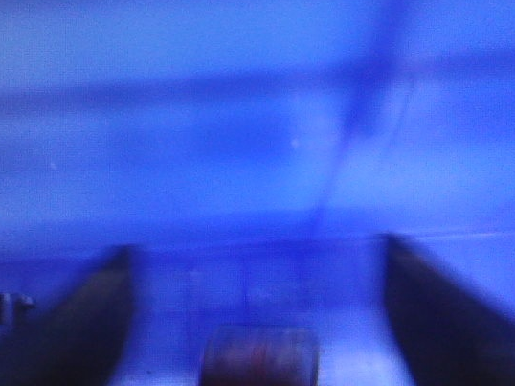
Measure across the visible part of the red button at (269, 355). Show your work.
Physical span ≈ 3.9 cm
Endpoints: (203, 355), (318, 355)
Apparent span = 318 − 203 = 115 px
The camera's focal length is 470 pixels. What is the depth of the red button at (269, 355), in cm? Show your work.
Distance from the camera = focal length × physical span / apparent span = 470 × 3.9 / 115 = 15.9 cm
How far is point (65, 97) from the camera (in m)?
0.07
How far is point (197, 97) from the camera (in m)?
0.07
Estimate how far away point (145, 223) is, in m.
0.13
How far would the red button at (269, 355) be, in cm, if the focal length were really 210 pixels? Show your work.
Distance from the camera = focal length × physical span / apparent span = 210 × 3.9 / 115 = 7.1 cm
